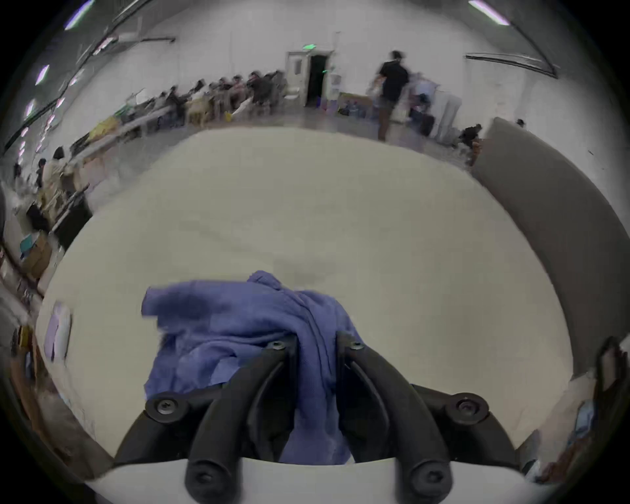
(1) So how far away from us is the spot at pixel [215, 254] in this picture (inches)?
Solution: ~12.9 inches
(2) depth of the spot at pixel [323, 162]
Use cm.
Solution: ~64.4 centimeters
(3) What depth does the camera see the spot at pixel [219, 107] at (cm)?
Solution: ~352.2 centimeters
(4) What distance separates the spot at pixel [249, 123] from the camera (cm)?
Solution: ~328.0 centimeters
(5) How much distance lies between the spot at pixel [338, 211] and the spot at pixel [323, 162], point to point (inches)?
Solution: ~12.1 inches
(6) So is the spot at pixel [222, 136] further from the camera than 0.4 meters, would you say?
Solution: Yes
